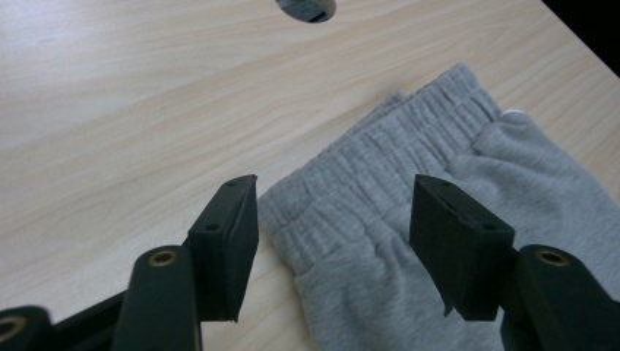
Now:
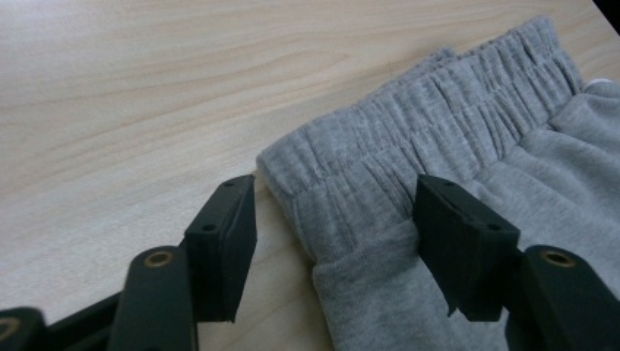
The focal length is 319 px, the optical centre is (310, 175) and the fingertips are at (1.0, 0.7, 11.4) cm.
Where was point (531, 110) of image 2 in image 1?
[456, 140]
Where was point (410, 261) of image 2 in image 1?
[374, 269]
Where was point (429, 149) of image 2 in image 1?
[370, 184]
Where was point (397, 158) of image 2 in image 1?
[346, 194]
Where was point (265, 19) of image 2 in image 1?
[254, 94]
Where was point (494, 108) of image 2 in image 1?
[423, 145]
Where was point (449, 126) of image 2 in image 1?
[383, 166]
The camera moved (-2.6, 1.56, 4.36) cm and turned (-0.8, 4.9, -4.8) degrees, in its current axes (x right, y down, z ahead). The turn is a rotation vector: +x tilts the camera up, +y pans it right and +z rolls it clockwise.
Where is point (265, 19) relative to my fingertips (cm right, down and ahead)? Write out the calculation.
In image 1: (254, 94)
Lens distortion: small
With the camera's turn undone = (254, 94) rotated by (0.8, -4.9, 4.8) degrees = (233, 82)
Disparity in y = 82 - 19 = 63 px
Pixels from centre = 82 - 175 = -93 px
Depth = (focal length * move down - pixels from centre * move ahead) / disparity = (319 * 1.56 - (-93) * 4.36) / 63 = (497.64 - (-405.48)) / 63 = 903.12 / 63 = 14.3 cm
Right of the camera = (x - centre x) * depth / focal length = (265 - 310) * 14.3 / 319 = -2.0 cm
Down from the camera = (y - centre y) * depth / focal length = (19 - 175) * 14.3 / 319 = -7.0 cm
From the fingertips = (right, down, depth) - fingertips = (-2.0, -7.0, 14.3) - (1.0, 0.7, 11.4) = (-3.0, -7.7, 2.9) cm
Would closing now pinch that exact spot? no
